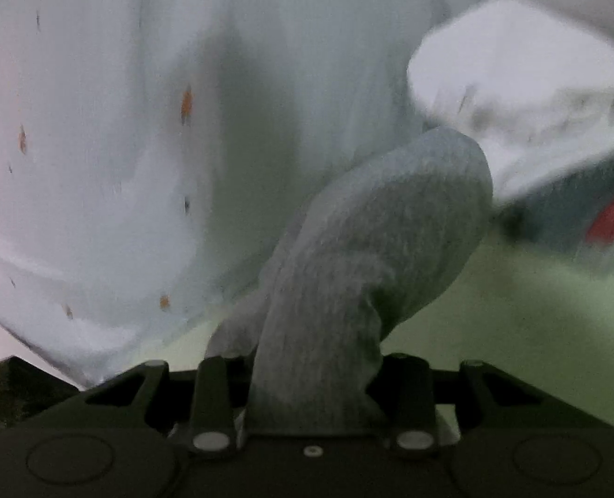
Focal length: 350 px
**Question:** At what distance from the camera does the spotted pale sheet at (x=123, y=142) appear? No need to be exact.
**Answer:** approximately 59 centimeters

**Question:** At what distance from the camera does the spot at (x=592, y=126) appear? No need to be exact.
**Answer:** approximately 20 centimeters

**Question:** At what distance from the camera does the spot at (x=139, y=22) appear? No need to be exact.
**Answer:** approximately 46 centimeters

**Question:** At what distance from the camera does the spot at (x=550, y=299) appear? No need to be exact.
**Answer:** approximately 30 centimeters

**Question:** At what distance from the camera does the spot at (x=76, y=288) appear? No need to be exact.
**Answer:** approximately 82 centimeters

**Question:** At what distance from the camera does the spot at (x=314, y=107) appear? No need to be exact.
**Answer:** approximately 56 centimeters

